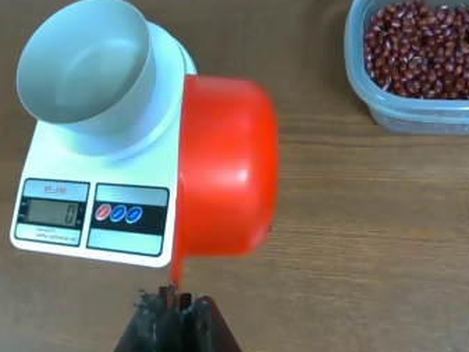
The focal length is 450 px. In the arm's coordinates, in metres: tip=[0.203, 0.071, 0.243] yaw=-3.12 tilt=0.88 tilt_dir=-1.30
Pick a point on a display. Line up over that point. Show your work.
Display: at (48, 213)
Where the gripper would land: (289, 342)
Error right in the image ≈ -0.198 m
Error up in the image ≈ 0.104 m
Image right, in the arm's axes = (cos(yaw), sin(yaw)) = (cos(-3.12), sin(-3.12)) = (-1.000, -0.022)
Image up, in the arm's axes = (-sin(yaw), cos(yaw)) = (0.022, -1.000)
Move = error right · image right + error up · image up = -0.198 · (-1.000, -0.022) + 0.104 · (0.022, -1.000) = (0.200, -0.100) m
Goal = tip + move = (0.203, 0.071) + (0.200, -0.100) = (0.403, -0.029) m
Distance to move = √(0.200² + (-0.100)²) = 0.224 m
Lined up before the move (within 0.02 m)? 0.224 ≥ 0.02, so no
